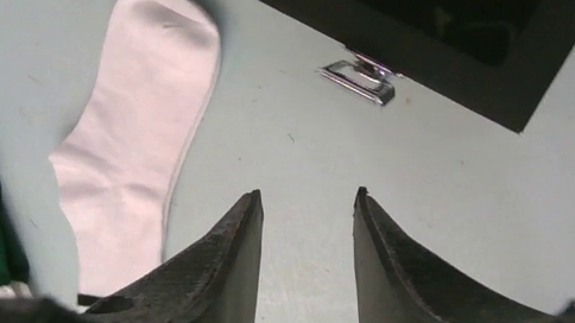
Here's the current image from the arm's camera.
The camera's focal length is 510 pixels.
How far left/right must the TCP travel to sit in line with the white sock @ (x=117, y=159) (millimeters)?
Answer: left: 133 mm
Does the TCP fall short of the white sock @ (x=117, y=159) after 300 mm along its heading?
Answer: nope
